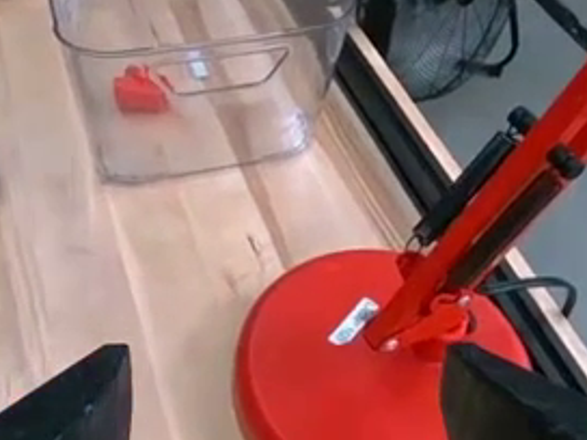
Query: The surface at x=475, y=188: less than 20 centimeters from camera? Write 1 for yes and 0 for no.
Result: 0
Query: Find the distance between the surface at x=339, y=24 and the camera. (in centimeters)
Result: It's 39.6 centimeters away.
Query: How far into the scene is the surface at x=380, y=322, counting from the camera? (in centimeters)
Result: Estimated at 30.5 centimeters.
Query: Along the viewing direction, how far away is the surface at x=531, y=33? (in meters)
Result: The depth is 2.241 meters.
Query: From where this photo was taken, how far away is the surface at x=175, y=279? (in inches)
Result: The surface at x=175, y=279 sits about 15.5 inches away.
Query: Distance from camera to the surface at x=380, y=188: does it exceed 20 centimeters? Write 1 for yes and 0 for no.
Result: 1
